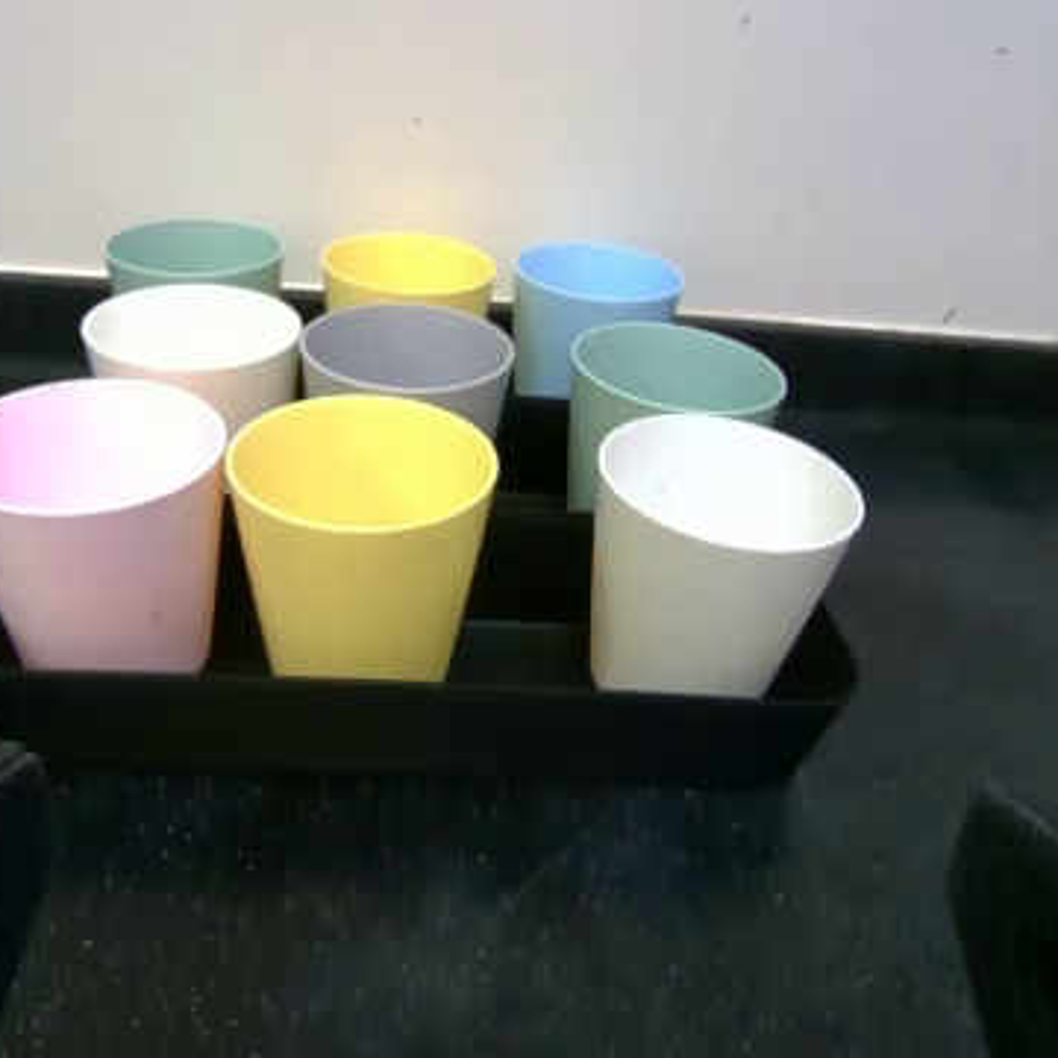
[request] Please state how far the pink cup at <83, 527> has to travel left/right, up/down and forward/back, in directions relative to the camera, to get to the white cup at <721, 551>. Answer in millimeters.
[reply] 159 mm to the right, 6 mm down, 7 mm forward
[request] Using the black tray at <412, 721> as the anchor, say whether the pink cup at <83, 527> is right or left of it in the image.
[reply] left
[request] To put the pink cup at <83, 527> where the yellow cup at <365, 536> is, should it go right or left in the photo?
[reply] right
[request] If the gripper fingers can only open to 40 mm, is the white cup at <721, 551> too wide to fit between them? (Y/N)
[reply] Y
[request] Is the yellow cup at <365, 536> too wide to fit in a gripper that opens to 40 mm? (Y/N)
[reply] Y
